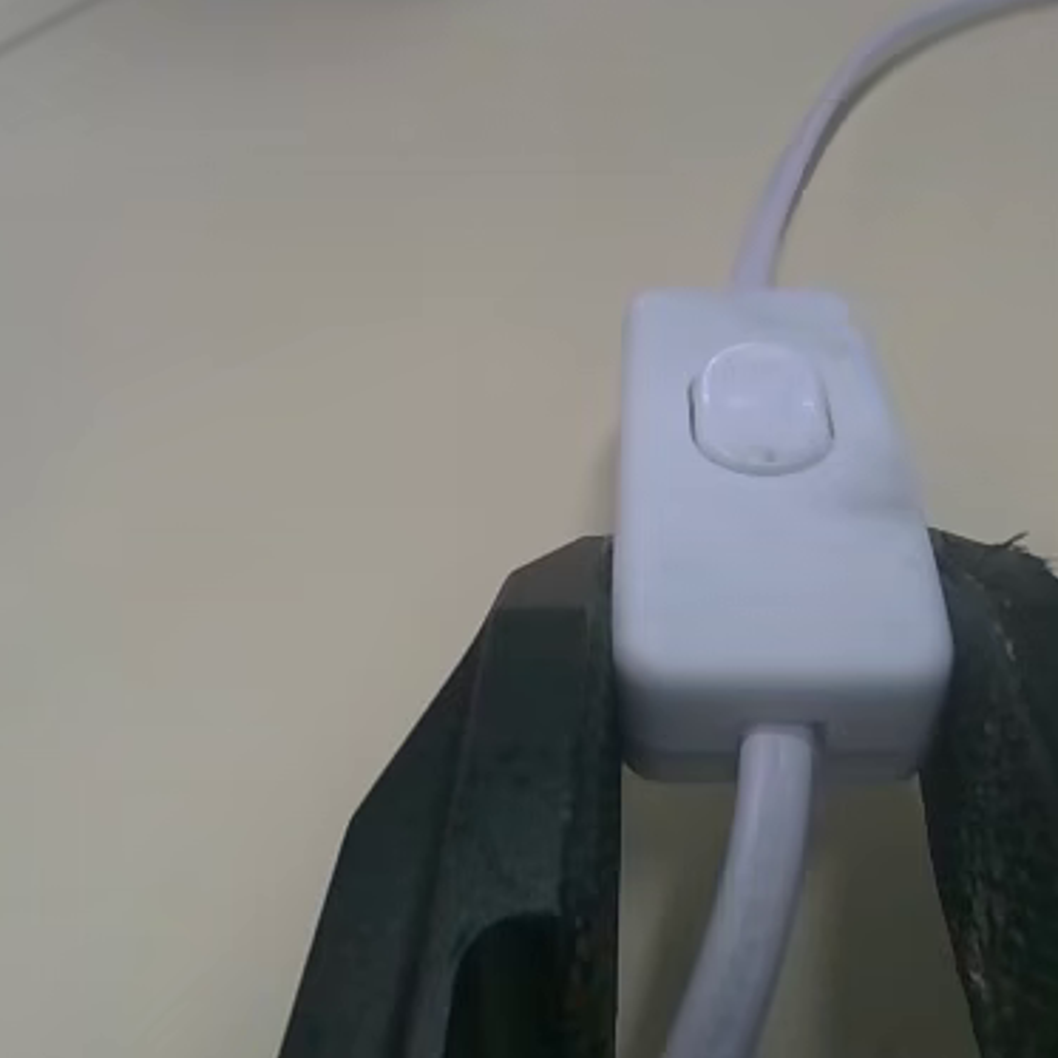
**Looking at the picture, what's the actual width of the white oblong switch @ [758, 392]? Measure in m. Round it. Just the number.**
0.01

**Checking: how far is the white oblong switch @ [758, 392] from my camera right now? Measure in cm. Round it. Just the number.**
9

